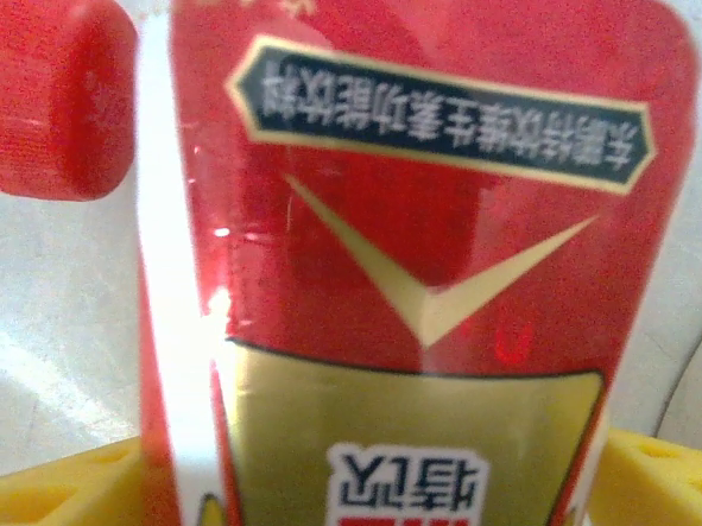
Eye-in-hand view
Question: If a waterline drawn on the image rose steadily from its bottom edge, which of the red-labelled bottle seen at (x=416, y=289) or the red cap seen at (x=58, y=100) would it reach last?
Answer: The red cap.

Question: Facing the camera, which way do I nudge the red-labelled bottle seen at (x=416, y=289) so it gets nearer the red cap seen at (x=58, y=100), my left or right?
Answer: Right.

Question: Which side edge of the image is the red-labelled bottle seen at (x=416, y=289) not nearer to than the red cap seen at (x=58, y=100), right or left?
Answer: Left.

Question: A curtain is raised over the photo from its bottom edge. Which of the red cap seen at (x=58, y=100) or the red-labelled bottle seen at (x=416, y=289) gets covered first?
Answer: The red-labelled bottle.

